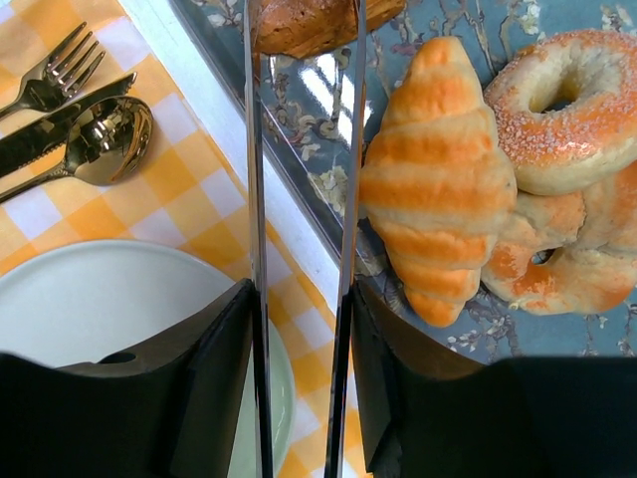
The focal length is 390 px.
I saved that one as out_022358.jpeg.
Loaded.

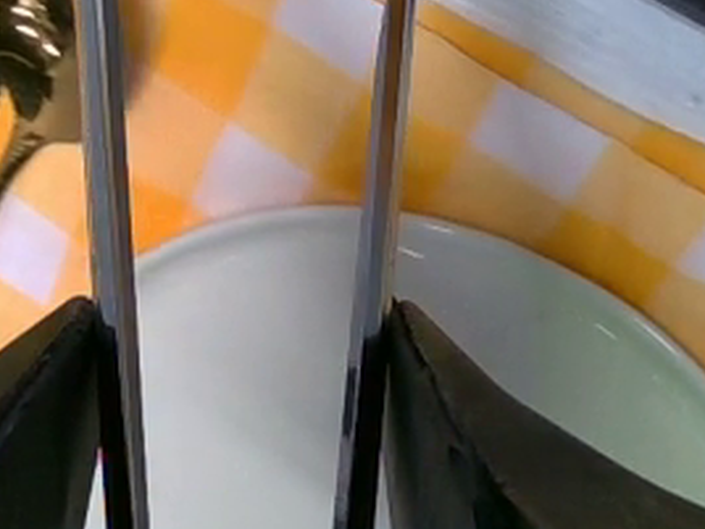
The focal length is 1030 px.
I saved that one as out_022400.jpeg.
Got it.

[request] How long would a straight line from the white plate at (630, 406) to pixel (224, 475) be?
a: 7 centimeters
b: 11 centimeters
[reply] b
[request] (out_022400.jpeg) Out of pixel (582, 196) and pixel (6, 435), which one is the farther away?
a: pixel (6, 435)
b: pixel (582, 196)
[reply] b
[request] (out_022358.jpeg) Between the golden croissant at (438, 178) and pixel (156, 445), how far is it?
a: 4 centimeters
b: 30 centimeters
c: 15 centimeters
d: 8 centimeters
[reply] c
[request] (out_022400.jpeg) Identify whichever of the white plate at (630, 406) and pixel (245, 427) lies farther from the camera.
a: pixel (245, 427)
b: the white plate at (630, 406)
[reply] a
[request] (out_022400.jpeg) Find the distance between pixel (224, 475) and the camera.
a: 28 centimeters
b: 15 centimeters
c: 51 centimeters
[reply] a
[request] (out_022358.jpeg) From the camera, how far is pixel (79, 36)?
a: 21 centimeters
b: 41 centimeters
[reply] a
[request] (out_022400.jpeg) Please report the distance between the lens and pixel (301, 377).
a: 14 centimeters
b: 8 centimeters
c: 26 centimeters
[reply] c
